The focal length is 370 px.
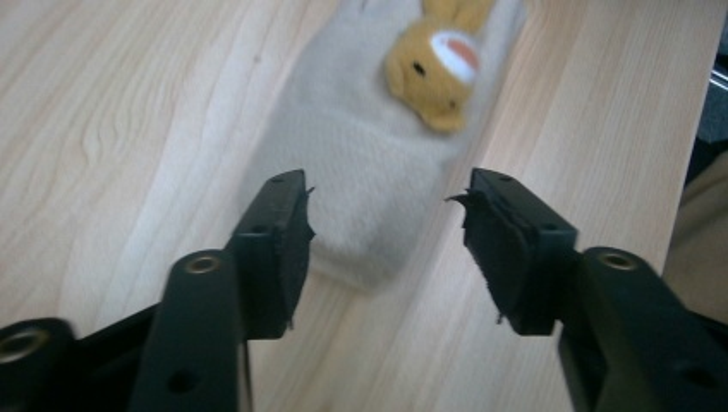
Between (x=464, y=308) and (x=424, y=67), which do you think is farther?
(x=464, y=308)

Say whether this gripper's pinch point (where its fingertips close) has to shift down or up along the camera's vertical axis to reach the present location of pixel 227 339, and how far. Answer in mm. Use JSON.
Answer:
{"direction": "down", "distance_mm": 25}

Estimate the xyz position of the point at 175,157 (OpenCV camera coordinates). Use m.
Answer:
(-0.091, -0.024, 0.180)

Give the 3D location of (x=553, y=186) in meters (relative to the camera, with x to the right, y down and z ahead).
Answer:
(0.099, -0.010, 0.193)

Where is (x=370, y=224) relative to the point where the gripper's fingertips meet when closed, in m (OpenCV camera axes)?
(-0.002, 0.012, 0.050)

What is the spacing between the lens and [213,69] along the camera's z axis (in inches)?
7.62

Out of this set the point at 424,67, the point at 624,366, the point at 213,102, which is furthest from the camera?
the point at 213,102

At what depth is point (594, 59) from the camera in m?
0.216

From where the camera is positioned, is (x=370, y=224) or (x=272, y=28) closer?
(x=370, y=224)

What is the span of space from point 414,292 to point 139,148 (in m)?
0.149

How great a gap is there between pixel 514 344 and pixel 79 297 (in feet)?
0.639

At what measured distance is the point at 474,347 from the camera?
0.557 ft

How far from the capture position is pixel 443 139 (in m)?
0.156

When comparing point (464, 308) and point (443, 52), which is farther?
point (464, 308)

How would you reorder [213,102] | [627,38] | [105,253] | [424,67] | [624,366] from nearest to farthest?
[624,366], [424,67], [105,253], [213,102], [627,38]

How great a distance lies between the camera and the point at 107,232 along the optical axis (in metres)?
0.168

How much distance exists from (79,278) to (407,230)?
0.478 feet

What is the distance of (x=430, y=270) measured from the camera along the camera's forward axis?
177mm

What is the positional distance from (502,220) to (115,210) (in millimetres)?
169

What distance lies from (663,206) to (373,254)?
0.161 meters

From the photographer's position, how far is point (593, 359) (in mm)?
67

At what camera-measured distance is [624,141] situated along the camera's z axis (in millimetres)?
204

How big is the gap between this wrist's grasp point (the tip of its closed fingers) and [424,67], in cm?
6.0

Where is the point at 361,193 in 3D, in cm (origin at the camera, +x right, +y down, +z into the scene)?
(-0.1, -0.5, 15.4)

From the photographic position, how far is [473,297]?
175mm

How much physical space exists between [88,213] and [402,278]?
14.8 cm

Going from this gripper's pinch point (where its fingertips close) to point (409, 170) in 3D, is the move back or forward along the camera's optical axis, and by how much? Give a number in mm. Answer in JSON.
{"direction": "forward", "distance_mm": 47}
